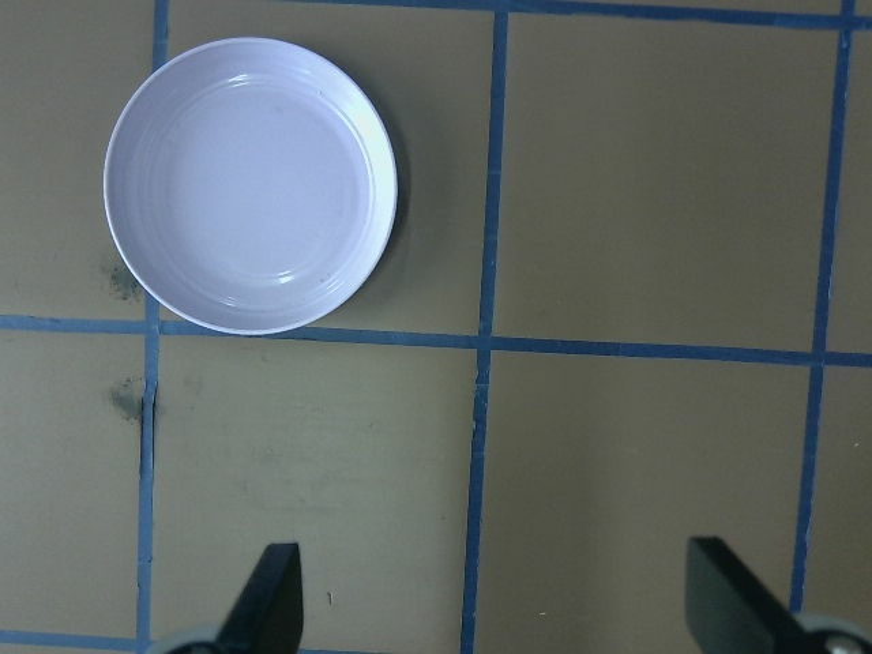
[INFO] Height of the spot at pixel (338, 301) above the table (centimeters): 2.2
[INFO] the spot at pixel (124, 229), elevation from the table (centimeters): 2.1
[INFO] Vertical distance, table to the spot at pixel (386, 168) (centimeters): 1.7
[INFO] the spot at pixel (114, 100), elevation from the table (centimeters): 0.0
